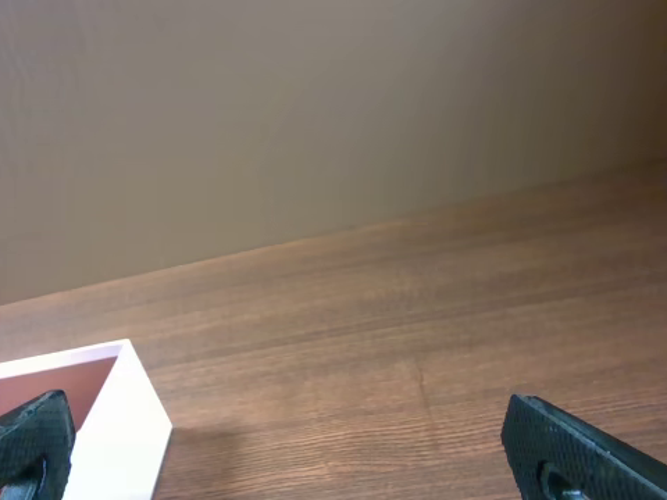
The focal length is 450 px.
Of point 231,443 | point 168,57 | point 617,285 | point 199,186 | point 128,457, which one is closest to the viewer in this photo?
point 128,457

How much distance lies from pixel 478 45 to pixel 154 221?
47.5 cm

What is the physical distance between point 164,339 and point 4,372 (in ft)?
0.564

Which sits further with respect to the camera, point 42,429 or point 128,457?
point 128,457

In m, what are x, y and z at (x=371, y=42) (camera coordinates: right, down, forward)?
(0.044, -0.247, 0.538)

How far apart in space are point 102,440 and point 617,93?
68.5cm

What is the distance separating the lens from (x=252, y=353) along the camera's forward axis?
0.429 metres

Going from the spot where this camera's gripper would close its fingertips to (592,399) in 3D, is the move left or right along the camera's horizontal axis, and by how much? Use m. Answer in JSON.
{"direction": "right", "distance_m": 0.183}

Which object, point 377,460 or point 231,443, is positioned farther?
point 231,443

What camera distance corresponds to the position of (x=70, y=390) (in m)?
0.331

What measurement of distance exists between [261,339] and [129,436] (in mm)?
175

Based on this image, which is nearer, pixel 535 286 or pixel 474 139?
pixel 535 286

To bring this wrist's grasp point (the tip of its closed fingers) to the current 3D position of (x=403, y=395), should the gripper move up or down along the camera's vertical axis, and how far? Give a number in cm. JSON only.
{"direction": "down", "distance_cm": 7.7}

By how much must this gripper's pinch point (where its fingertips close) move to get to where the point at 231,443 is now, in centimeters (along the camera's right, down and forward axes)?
(-7.0, 11.2, 24.1)

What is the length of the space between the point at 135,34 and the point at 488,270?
1.564 feet

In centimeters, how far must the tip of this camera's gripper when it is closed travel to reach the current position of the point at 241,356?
35.2

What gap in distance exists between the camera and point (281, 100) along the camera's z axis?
55.8cm

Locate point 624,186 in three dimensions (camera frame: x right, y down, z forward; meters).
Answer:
(0.371, -0.081, 0.602)

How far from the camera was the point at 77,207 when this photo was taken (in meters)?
0.590

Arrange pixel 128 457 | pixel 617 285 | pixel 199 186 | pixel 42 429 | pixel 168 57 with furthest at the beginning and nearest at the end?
pixel 199 186 → pixel 168 57 → pixel 617 285 → pixel 128 457 → pixel 42 429

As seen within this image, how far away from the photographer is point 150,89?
53.3 centimetres

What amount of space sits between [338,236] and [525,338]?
305 mm

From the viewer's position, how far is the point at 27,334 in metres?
0.548

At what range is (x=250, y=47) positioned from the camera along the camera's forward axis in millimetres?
525

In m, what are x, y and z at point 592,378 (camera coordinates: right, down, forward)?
(0.184, 0.092, 0.335)

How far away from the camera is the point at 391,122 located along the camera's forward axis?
1.923 ft

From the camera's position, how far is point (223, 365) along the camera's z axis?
41.9cm
